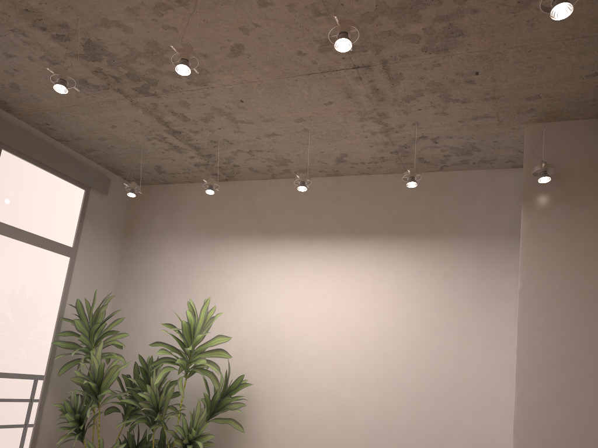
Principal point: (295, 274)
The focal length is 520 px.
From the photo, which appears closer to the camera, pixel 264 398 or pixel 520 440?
pixel 520 440

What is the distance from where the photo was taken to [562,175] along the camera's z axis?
331 cm

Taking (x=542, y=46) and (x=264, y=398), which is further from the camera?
(x=264, y=398)

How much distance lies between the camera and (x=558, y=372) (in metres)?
3.06

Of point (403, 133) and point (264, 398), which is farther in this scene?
point (264, 398)

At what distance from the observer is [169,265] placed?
17.4ft

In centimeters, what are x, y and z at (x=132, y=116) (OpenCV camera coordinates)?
(-130, -125, 410)

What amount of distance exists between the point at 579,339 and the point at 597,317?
17 centimetres

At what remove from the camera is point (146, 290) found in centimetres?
533

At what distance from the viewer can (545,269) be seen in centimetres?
322

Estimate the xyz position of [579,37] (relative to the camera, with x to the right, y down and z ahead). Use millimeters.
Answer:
(1442, -1202, 2618)

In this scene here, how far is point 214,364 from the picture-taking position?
426 centimetres

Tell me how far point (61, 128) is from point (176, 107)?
1309mm

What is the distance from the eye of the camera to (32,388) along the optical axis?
4612 millimetres

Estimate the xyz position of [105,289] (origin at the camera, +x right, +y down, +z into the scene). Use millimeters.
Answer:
(-1982, 163, 5382)

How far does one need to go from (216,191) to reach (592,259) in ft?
11.4

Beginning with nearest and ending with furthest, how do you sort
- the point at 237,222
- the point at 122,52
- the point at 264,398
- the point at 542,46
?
the point at 542,46
the point at 122,52
the point at 264,398
the point at 237,222

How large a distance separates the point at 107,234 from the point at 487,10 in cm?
417

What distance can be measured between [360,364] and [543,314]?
1568 mm

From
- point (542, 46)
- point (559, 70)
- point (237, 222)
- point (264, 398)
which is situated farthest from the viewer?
point (237, 222)

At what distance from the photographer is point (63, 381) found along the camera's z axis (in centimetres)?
494

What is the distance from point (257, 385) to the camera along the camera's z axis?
4592mm

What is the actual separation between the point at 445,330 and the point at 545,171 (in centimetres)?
143
